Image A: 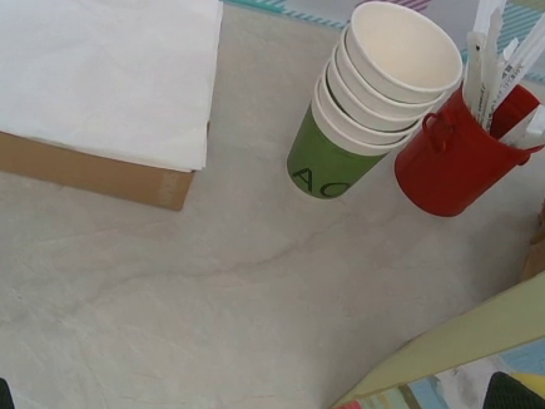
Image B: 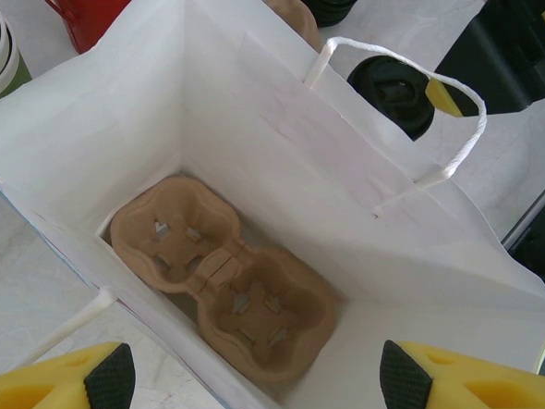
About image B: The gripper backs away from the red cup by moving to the right.
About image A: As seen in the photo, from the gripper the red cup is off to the right.
